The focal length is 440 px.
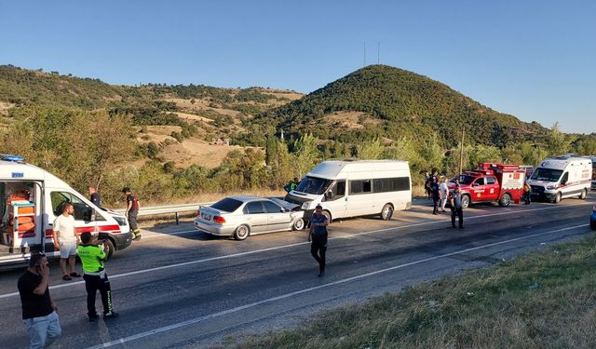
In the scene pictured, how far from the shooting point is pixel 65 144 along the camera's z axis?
19.6m

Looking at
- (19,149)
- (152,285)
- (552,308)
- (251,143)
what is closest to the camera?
(552,308)

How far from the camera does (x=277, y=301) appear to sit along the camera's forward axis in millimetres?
8836

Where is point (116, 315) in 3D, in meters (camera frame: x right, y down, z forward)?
(-3.16, 2.46, 7.70)

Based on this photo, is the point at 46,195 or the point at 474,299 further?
the point at 46,195

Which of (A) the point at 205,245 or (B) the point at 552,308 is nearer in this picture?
(B) the point at 552,308

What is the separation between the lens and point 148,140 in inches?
2180

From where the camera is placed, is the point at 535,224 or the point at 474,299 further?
the point at 535,224

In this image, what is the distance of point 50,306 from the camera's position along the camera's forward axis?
5.58 meters

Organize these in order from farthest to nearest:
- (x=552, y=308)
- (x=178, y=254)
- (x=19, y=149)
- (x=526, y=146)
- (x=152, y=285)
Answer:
(x=526, y=146) → (x=19, y=149) → (x=178, y=254) → (x=152, y=285) → (x=552, y=308)

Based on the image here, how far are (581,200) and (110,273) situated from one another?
30.2 m

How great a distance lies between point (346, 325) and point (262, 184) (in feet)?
76.5

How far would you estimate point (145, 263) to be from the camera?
1134 centimetres

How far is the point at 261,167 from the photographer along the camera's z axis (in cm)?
3209

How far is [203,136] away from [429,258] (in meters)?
62.3

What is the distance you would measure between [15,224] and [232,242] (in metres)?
6.14

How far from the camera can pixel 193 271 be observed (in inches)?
425

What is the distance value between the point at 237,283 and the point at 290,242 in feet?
15.4

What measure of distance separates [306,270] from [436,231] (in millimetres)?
7948

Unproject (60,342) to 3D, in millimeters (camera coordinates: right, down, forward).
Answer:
(-3569, 2515, 6613)

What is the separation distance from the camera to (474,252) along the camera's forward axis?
44.7 feet

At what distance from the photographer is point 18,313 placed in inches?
304

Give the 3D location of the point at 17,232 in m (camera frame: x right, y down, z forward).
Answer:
(-6.45, 1.33, 10.13)
